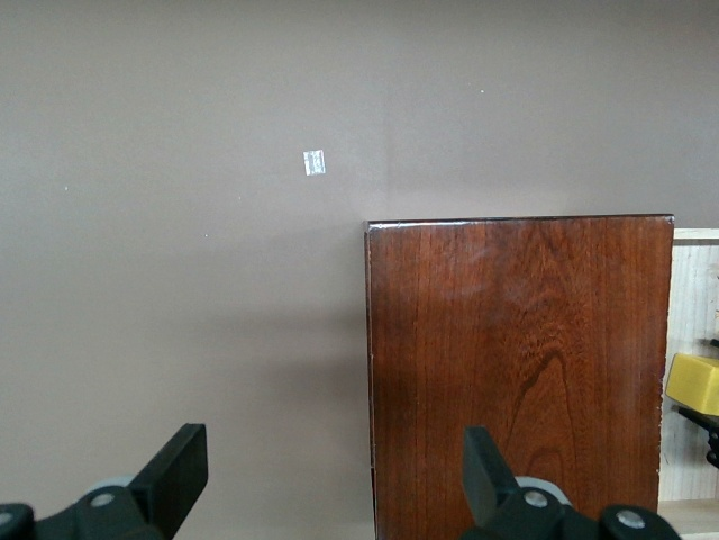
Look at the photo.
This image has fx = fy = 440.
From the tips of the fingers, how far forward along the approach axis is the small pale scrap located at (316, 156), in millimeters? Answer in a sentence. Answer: The approach depth from the fingertips to the small pale scrap located at (316, 156) is about 401mm.
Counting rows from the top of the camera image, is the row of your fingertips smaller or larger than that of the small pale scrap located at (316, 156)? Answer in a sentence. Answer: The row number is larger for the fingertips.
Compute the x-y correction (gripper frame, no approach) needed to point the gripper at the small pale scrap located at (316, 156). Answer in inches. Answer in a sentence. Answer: The in-plane displacement from the gripper axis to the small pale scrap located at (316, 156) amounts to 1.9in left and 6.9in up.
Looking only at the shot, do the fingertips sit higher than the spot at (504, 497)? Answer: Yes.
